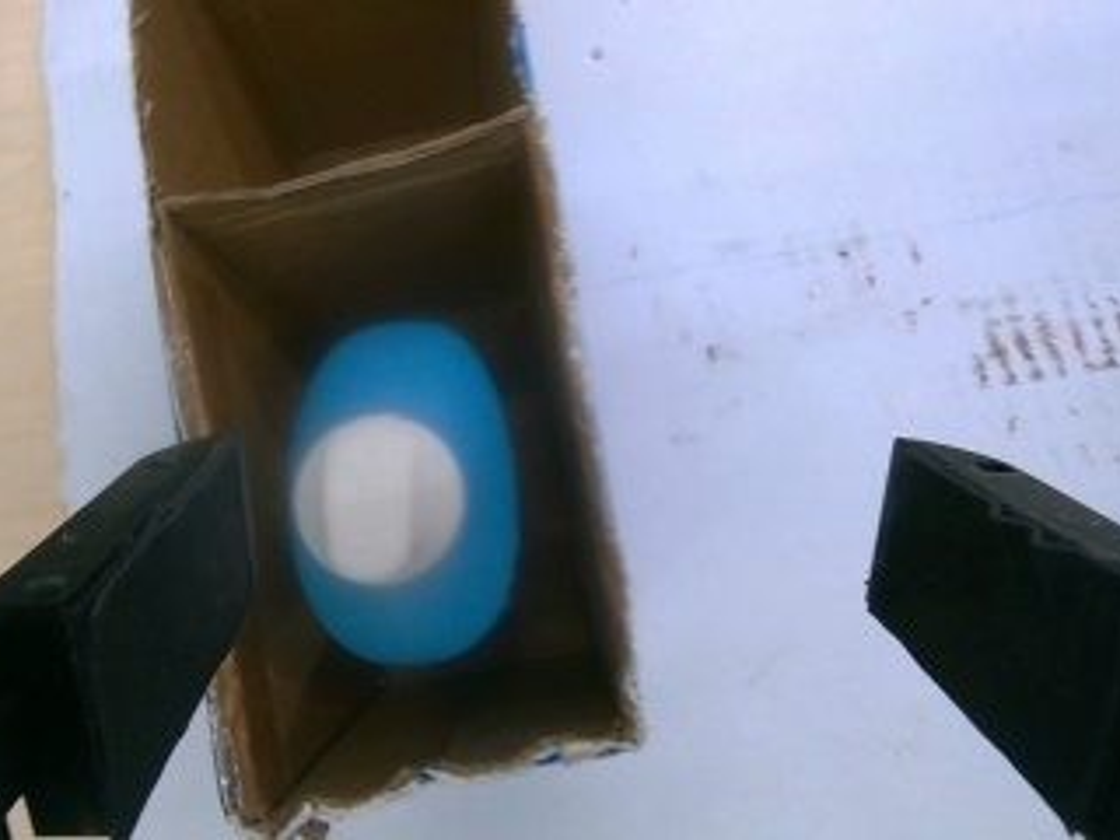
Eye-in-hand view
check: width of the white cap < 0.6 inches?
a. No
b. Yes
-> a
When you look at this picture and think about how far things are from the camera, which would you say is nearer, the box or the white cap?
a. the white cap
b. the box
-> a
How distant is the white cap @ (376, 495) from the box @ (351, 183)?
a. 5.3 inches
b. 7.7 inches
c. 3.6 inches
-> c
